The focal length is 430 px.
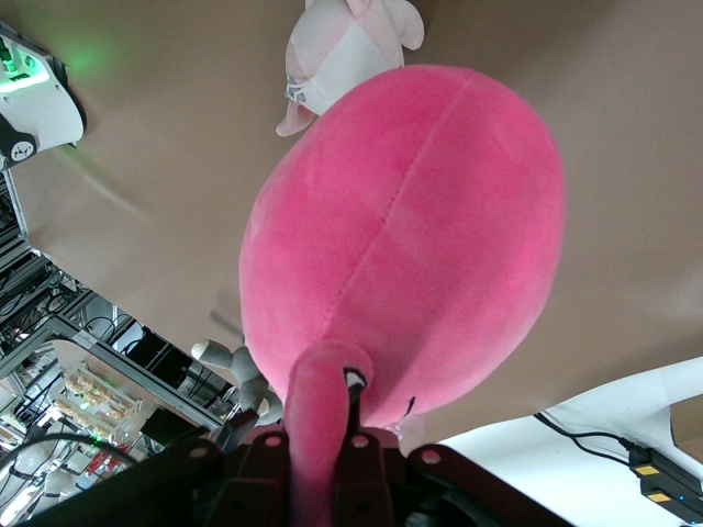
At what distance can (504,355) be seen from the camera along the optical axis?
16.9 cm

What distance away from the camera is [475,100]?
157mm

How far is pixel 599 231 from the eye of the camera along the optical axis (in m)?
0.475

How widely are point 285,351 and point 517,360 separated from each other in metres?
0.616

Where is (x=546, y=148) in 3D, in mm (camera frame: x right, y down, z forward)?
(74, -46, 163)

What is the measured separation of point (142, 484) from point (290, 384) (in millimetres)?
42

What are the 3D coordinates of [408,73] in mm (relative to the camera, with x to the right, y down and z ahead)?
(22, -79, 172)

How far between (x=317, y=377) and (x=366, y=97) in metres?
0.111

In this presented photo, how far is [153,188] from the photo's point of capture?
2.575ft

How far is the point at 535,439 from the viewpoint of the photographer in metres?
0.821

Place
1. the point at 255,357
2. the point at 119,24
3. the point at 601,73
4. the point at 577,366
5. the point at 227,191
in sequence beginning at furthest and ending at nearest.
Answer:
1. the point at 227,191
2. the point at 577,366
3. the point at 119,24
4. the point at 601,73
5. the point at 255,357

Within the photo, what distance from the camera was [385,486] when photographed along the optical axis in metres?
0.094

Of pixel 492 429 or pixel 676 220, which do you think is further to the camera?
pixel 492 429

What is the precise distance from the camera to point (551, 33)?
0.370m

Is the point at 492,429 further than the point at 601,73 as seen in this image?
Yes

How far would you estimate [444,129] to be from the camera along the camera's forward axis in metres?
0.150

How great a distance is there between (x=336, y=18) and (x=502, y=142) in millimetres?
205

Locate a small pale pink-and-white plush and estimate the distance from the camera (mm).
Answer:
[342,45], 301 mm
